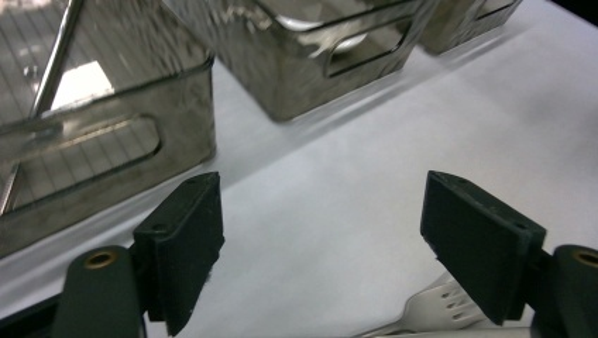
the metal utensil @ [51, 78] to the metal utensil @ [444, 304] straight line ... 0.298 metres
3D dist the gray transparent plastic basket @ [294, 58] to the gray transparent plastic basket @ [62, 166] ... 0.151 metres
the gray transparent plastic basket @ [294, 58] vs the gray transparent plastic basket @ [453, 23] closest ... the gray transparent plastic basket @ [294, 58]
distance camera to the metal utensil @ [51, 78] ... 0.214 metres
